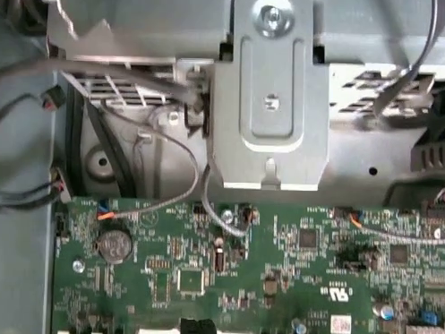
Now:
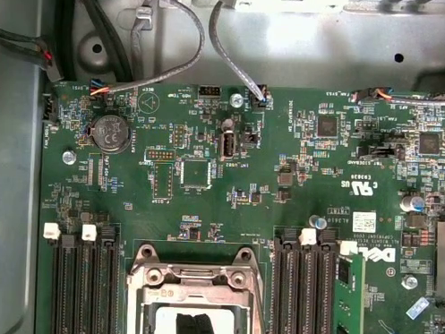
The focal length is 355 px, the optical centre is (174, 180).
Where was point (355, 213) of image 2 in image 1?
[332, 317]
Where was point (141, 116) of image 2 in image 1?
[142, 229]
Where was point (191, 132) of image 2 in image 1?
[186, 244]
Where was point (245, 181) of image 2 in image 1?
[235, 288]
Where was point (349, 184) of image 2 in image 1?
[327, 290]
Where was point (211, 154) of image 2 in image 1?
[205, 264]
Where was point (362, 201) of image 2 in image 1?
[339, 306]
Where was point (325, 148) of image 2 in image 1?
[306, 258]
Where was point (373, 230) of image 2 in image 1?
[349, 332]
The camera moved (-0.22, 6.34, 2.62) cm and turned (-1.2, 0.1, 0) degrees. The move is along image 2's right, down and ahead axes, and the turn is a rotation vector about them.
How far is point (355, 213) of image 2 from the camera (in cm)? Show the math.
In image 1: (332, 317)
Lens distortion: small
With the camera's turn undone = (332, 317) rotated by (1.2, -0.1, 0) degrees = (330, 308)
Disparity in y = 308 - 213 = 95 px
Pixels from centre = 308 - 180 = 128 px
Depth = (focal length * move down - pixels from centre * move ahead) / disparity = (355 * 6.34 - 128 * 2.62) / 95 = (2250.7 - 335.36) / 95 = 1915.34 / 95 = 20.2 cm
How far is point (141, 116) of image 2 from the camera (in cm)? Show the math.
In image 1: (142, 229)
Lens distortion: small
With the camera's turn undone = (142, 229) rotated by (1.2, -0.1, 0) degrees = (141, 221)
Disparity in y = 221 - 116 = 105 px
Pixels from centre = 221 - 180 = 41 px
Depth = (focal length * move down - pixels from centre * move ahead) / disparity = (355 * 6.34 - 41 * 2.62) / 105 = (2250.7 - 107.42) / 105 = 2143.28 / 105 = 20.4 cm
